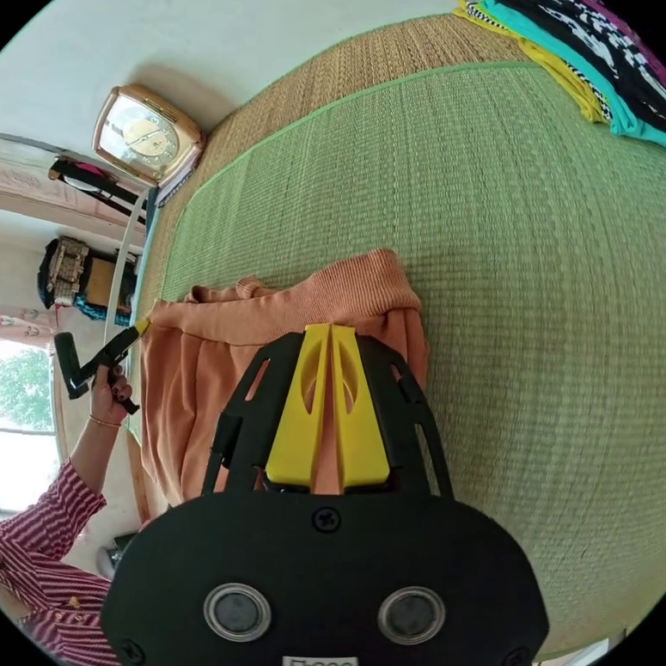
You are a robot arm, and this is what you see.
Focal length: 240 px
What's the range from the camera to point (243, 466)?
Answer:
That's 59 mm.
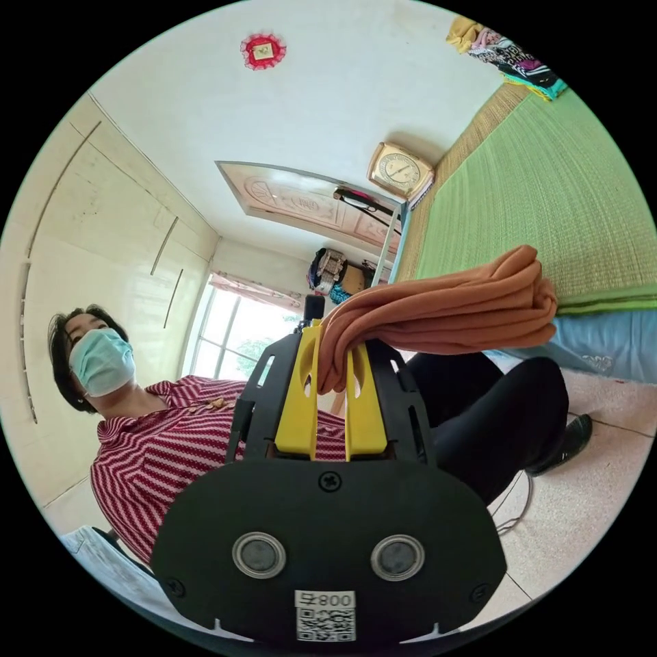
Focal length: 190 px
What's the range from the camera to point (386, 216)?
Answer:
That's 1244 mm.
